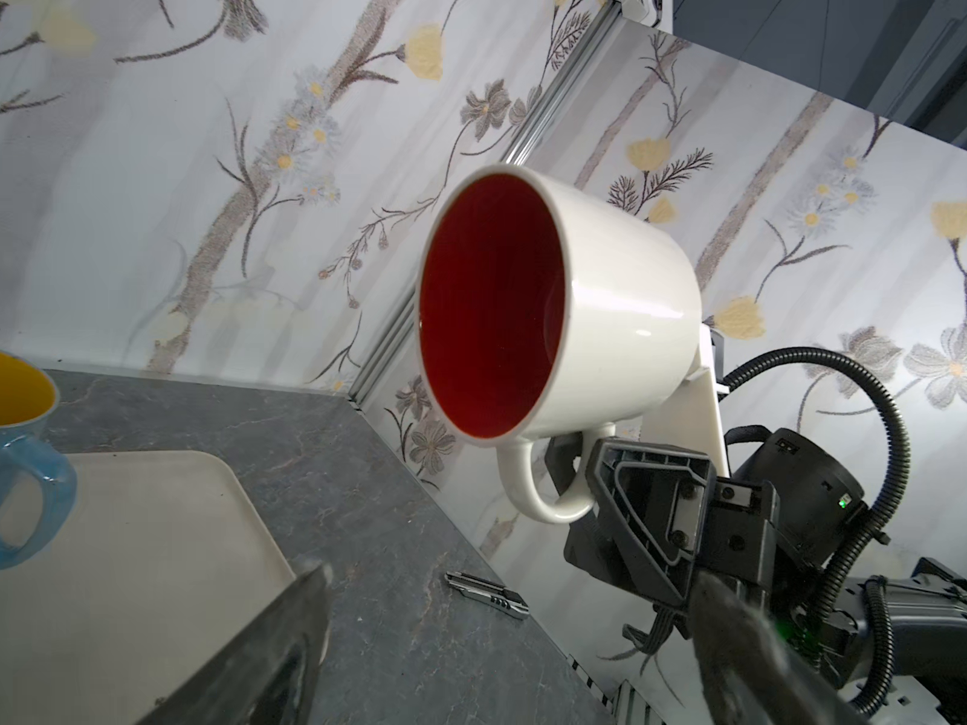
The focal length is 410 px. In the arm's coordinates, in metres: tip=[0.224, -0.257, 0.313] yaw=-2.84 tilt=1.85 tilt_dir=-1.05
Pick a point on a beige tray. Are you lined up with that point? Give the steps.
Beige tray: at (67, 638)
Spot straight below the gripper: below the image
Gap right in the image: about -0.153 m
Gap up in the image: about 0.171 m
Image right, in the arm's axes = (cos(yaw), sin(yaw)) = (cos(-2.84), sin(-2.84)) = (-0.955, -0.297)
Image up, in the arm's axes = (-sin(yaw), cos(yaw)) = (0.297, -0.955)
Move = gap right * image right + gap up * image up = -0.153 * (-0.955, -0.297) + 0.171 * (0.297, -0.955) = (0.197, -0.118) m
New position = tip + move = (0.224, -0.257) + (0.197, -0.118) = (0.421, -0.375) m
Length of the move = sqrt(0.197^2 + (-0.118)^2) = 0.230 m
Lined up (within 0.02 m)? 0.230 >= 0.02, so no
